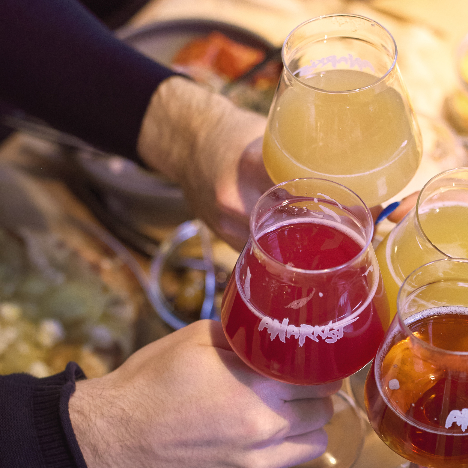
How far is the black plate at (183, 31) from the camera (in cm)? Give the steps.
Opposite edges: (116, 33), (273, 50)
True span ≈ 13.9 cm
Span in pixels = √((273 - 116)² + (50 - 33)²) = 158 px
Focal length ≈ 1550 px
Distance = focal length × true span / span in pixels = 1550 × 13.9 / 158 = 136.4 cm
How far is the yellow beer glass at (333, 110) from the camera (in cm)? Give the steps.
Opposite edges: (368, 18), (369, 207)
True span ≈ 10.7 cm
Span in pixels = √((369 - 368)² + (207 - 18)²) = 189 px
Distance = focal length × true span / span in pixels = 1550 × 10.7 / 189 = 87.8 cm
